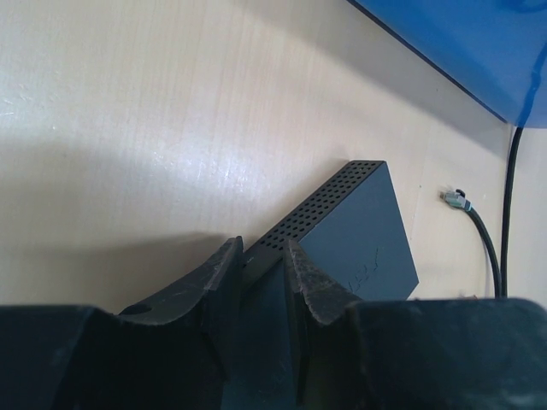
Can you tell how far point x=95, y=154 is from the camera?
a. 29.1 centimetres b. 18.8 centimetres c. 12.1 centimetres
c.
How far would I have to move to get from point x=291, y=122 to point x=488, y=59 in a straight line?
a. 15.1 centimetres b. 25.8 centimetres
a.
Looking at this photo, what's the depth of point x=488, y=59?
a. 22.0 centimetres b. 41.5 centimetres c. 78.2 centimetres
a.
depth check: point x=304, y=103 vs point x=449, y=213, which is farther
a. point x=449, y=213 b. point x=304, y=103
a.
